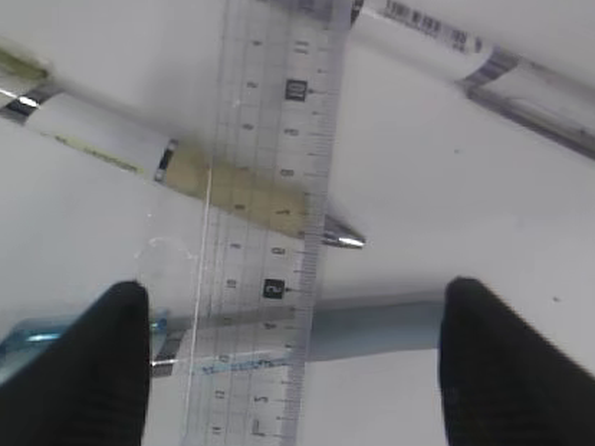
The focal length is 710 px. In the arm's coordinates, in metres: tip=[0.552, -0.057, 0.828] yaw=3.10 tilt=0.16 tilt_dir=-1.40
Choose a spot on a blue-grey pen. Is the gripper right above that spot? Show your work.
Blue-grey pen: at (253, 344)
Spot straight below the gripper: (299, 234)
Offset right in the picture ≈ -0.012 m
Offset up in the picture ≈ -0.029 m
Picture right, in the arm's axes = (cos(yaw), sin(yaw)) = (cos(3.10), sin(3.10)) = (-0.999, 0.042)
Picture up, in the arm's axes = (-sin(yaw), cos(yaw)) = (-0.042, -0.999)
Move = offset right * picture right + offset up * picture up = -0.012 * (-0.999, 0.042) + (-0.029) * (-0.042, -0.999) = (0.013, 0.028) m
Target = tip + move = (0.552, -0.057) + (0.013, 0.028) = (0.565, -0.029) m
Length of the move = sqrt(0.013^2 + 0.028^2) = 0.031 m
Lined up (within 0.02 m)? 0.031 >= 0.02, so no
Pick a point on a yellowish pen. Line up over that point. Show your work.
Yellowish pen: at (95, 133)
Spot straight below the gripper: (299, 234)
Offset right in the picture ≈ -0.048 m
Offset up in the picture ≈ 0.025 m
Picture right, in the arm's axes = (cos(yaw), sin(yaw)) = (cos(3.10), sin(3.10)) = (-0.999, 0.042)
Picture up, in the arm's axes = (-sin(yaw), cos(yaw)) = (-0.042, -0.999)
Move = offset right * picture right + offset up * picture up = -0.048 * (-0.999, 0.042) + 0.025 * (-0.042, -0.999) = (0.047, -0.027) m
Target = tip + move = (0.552, -0.057) + (0.047, -0.027) = (0.599, -0.084) m
Length of the move = sqrt(0.047^2 + (-0.027)^2) = 0.054 m
Lined up before the move (within 0.02 m)? 0.054 >= 0.02, so no
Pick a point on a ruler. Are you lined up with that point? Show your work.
Ruler: at (275, 169)
Spot straight below the gripper: (299, 234)
Offset right in the picture ≈ -0.007 m
Offset up in the picture ≈ 0.016 m
Picture right, in the arm's axes = (cos(yaw), sin(yaw)) = (cos(3.10), sin(3.10)) = (-0.999, 0.042)
Picture up, in the arm's axes = (-sin(yaw), cos(yaw)) = (-0.042, -0.999)
Move = offset right * picture right + offset up * picture up = -0.007 * (-0.999, 0.042) + 0.016 * (-0.042, -0.999) = (0.006, -0.016) m
Target = tip + move = (0.552, -0.057) + (0.006, -0.016) = (0.558, -0.073) m
Length of the move = sqrt(0.006^2 + (-0.016)^2) = 0.017 m
Lined up (within 0.02 m)? 0.017 < 0.02, so yes
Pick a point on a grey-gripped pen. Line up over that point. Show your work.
Grey-gripped pen: at (426, 39)
Spot straight below the gripper: (299, 234)
Offset right in the picture ≈ 0.027 m
Offset up in the picture ≈ 0.046 m
Picture right, in the arm's axes = (cos(yaw), sin(yaw)) = (cos(3.10), sin(3.10)) = (-0.999, 0.042)
Picture up, in the arm's axes = (-sin(yaw), cos(yaw)) = (-0.042, -0.999)
Move = offset right * picture right + offset up * picture up = 0.027 * (-0.999, 0.042) + 0.046 * (-0.042, -0.999) = (-0.029, -0.045) m
Target = tip + move = (0.552, -0.057) + (-0.029, -0.045) = (0.523, -0.102) m
Length of the move = sqrt((-0.029)^2 + (-0.045)^2) = 0.054 m
Lined up before the move (within 0.02 m)? 0.054 >= 0.02, so no
